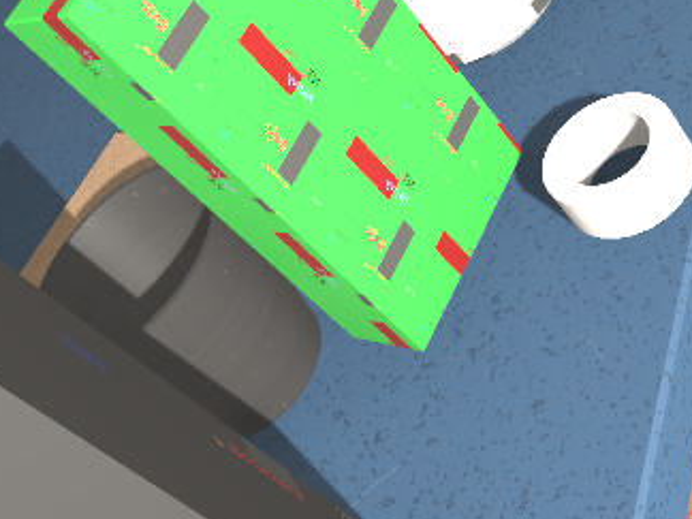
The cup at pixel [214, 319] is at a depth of 389 millimetres.
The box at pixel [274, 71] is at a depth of 347 millimetres.
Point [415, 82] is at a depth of 390 millimetres.
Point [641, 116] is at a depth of 380 millimetres.
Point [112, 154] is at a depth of 595 millimetres.
